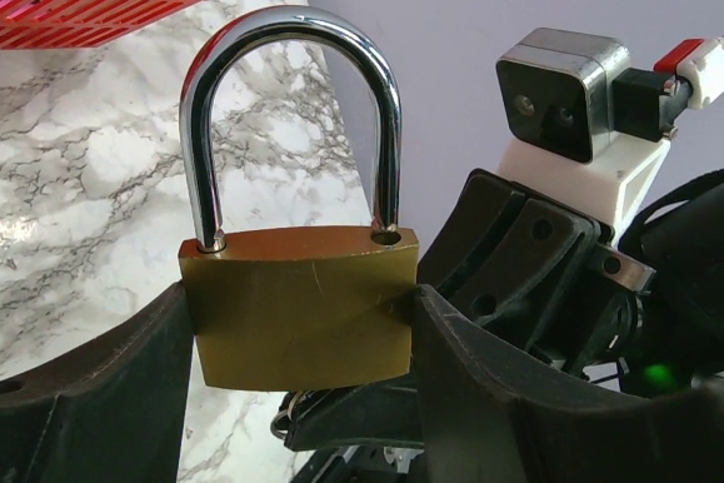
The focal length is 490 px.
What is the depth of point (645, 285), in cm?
16.5
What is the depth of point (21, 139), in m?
0.321
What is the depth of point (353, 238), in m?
0.139
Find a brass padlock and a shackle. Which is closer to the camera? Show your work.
Brass padlock: pixel (303, 308), depth ≈ 13.6 cm
Shackle: pixel (286, 23), depth ≈ 11.0 cm
Depths: 11.0 < 13.6
Closer: shackle
